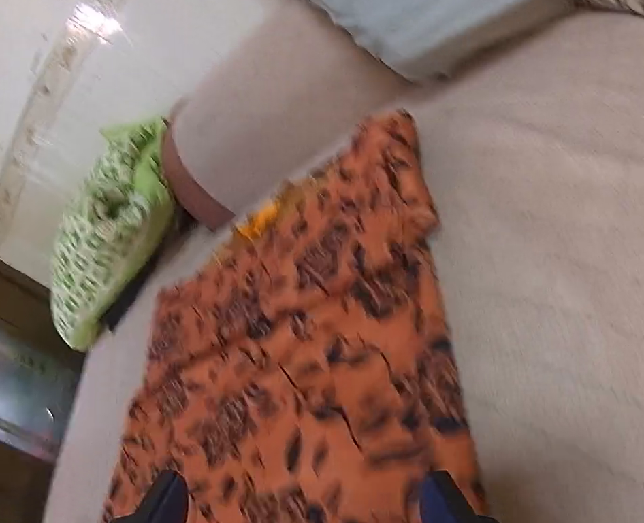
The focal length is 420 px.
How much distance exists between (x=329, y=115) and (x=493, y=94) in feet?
0.967

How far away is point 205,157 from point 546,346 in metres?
0.652

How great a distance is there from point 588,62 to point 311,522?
0.469 meters

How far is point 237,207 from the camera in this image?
29.72 inches

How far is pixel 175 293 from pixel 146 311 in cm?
19.4

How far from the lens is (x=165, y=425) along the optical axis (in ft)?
1.455

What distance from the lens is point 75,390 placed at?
1.204 metres

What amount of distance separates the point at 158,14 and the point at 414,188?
790 millimetres

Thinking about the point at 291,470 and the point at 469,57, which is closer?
the point at 291,470

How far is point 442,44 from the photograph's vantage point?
0.407m

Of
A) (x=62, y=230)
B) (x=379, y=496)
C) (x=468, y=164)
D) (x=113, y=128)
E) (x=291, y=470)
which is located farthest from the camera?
(x=113, y=128)

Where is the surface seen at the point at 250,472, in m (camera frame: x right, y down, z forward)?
(-0.057, 0.166, 0.298)

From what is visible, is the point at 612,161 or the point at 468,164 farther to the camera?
the point at 468,164

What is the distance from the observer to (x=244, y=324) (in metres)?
0.432

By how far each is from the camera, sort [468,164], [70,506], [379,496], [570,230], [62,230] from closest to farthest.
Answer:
[379,496] → [570,230] → [468,164] → [70,506] → [62,230]

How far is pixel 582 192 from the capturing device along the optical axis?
0.249 m

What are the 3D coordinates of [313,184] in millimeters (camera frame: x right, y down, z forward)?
(-10, -98, 526)

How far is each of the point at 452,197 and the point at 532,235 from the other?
0.096m

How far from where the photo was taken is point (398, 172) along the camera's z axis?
37.8 centimetres

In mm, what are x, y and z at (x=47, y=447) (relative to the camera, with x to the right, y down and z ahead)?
(-878, 543, 1022)

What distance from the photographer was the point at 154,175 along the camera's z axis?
0.780 m

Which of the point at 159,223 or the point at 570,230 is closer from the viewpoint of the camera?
the point at 570,230

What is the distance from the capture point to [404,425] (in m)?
0.235
